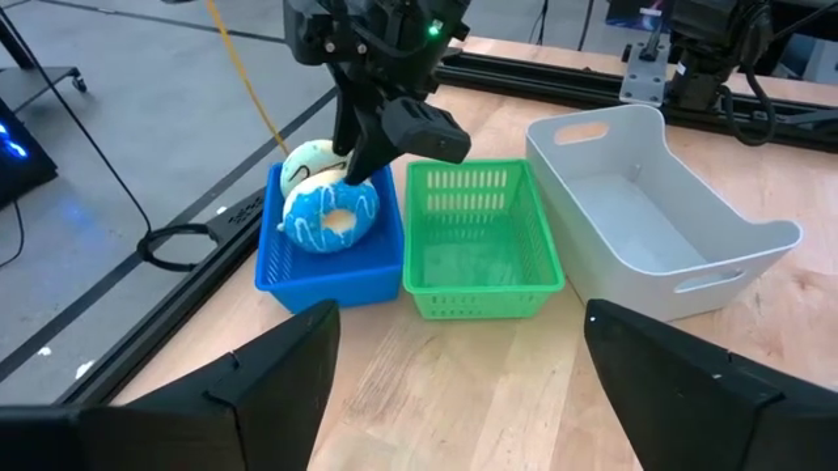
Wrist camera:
The blue-iced doughnut @ (x=330, y=211) — how wide is it in reality? Reply in plain English.
Roughly 7.4 cm.

From the camera, how far is the blue-iced doughnut @ (x=330, y=211)? Reply in plain English.
It's roughly 35.4 cm from the lens.

